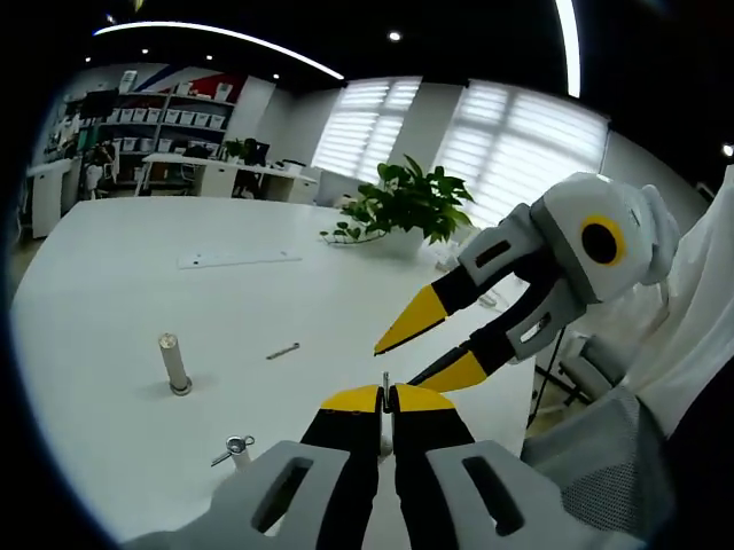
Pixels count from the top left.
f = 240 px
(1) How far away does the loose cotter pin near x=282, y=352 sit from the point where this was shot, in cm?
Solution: 28.0 cm
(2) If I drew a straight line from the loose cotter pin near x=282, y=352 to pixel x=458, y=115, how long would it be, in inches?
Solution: 119.1 in
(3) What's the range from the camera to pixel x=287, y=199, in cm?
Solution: 286.5 cm
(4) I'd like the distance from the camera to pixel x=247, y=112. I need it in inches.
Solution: 136.7 in
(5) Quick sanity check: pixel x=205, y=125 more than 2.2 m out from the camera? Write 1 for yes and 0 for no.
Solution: 1
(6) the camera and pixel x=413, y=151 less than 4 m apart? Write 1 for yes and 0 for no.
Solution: 1
